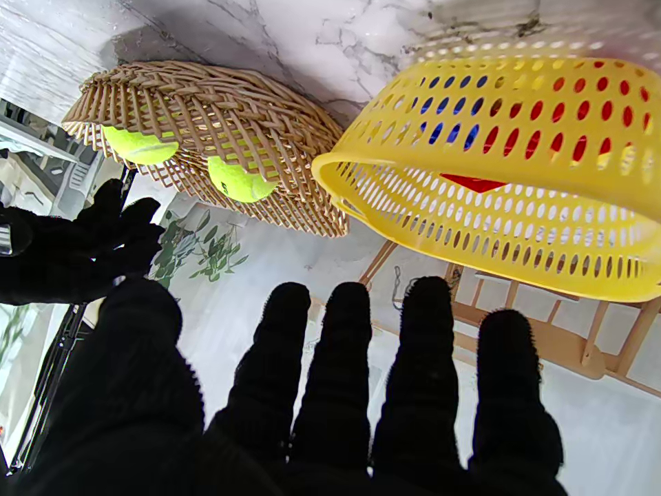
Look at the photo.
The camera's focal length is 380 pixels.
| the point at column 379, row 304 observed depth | 72.8 cm. |
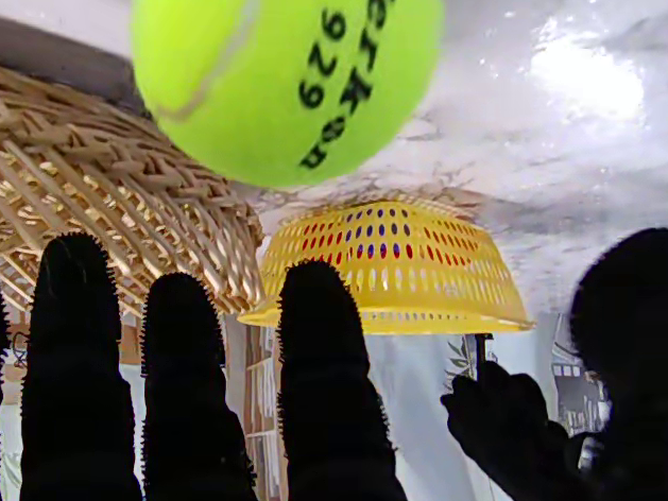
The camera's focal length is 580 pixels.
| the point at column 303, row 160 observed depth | 11.9 cm. |
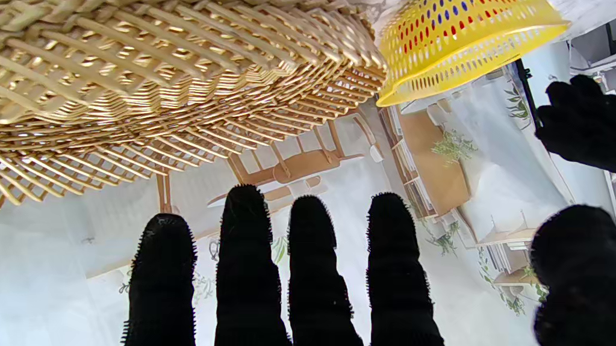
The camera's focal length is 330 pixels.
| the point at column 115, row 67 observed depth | 13.7 cm. |
